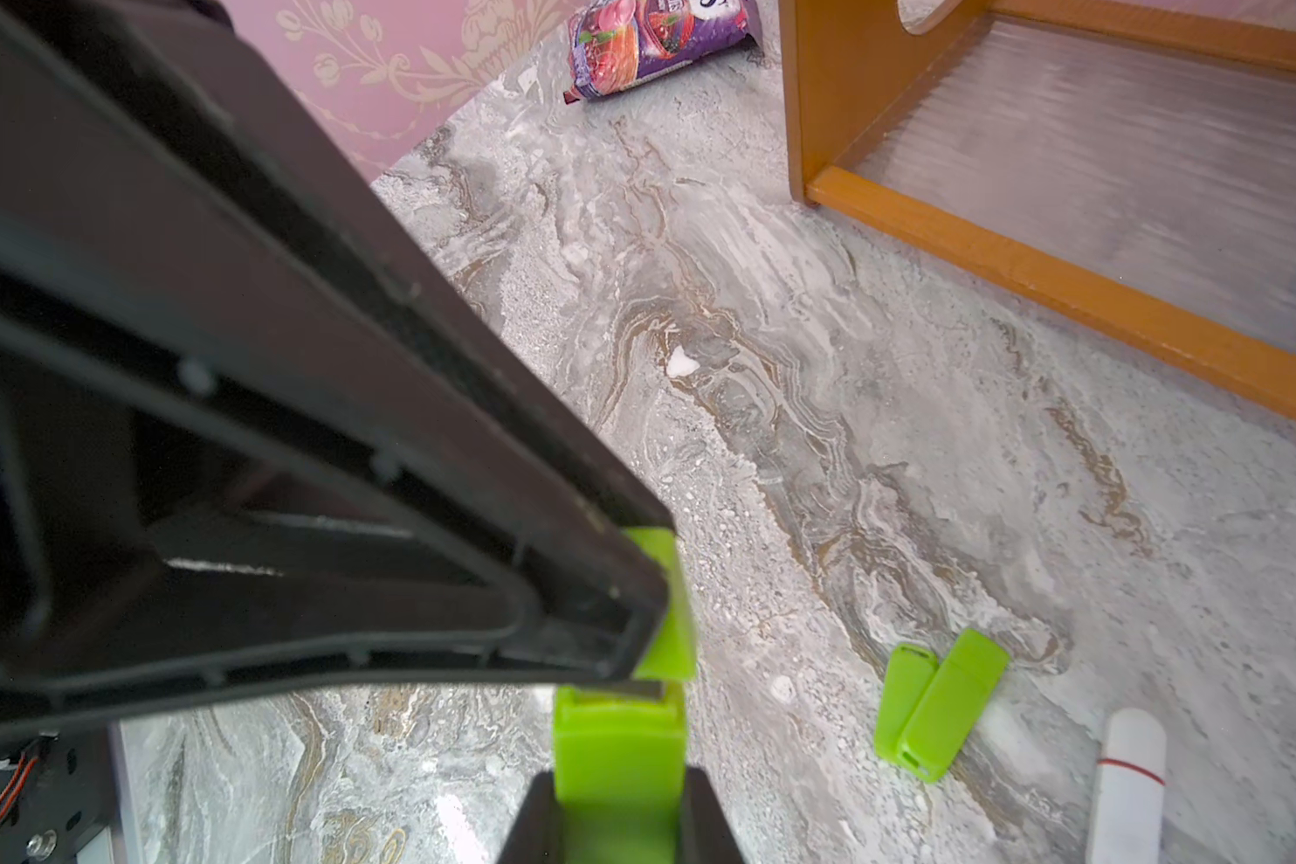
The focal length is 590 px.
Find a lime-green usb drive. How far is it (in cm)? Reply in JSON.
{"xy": [620, 773], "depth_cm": 8.3}
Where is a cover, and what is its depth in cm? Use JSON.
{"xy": [678, 639], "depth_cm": 7.1}
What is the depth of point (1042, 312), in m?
0.294
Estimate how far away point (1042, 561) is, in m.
0.248
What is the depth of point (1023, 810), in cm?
21.6
